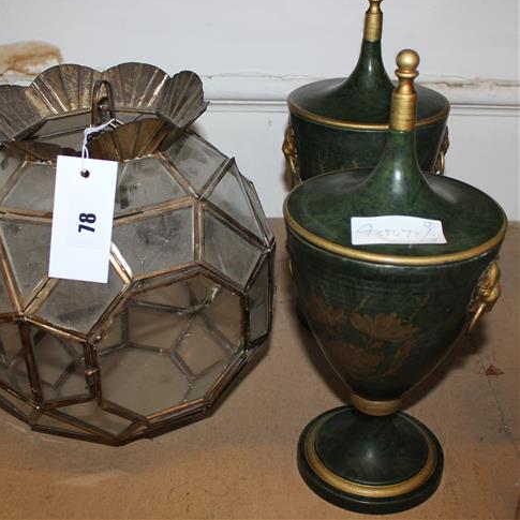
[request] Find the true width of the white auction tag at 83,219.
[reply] About 39 mm.
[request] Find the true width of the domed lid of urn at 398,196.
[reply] About 142 mm.
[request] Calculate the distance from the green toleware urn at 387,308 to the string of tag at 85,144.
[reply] About 228 mm.
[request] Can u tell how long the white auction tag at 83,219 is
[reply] About 80 mm.
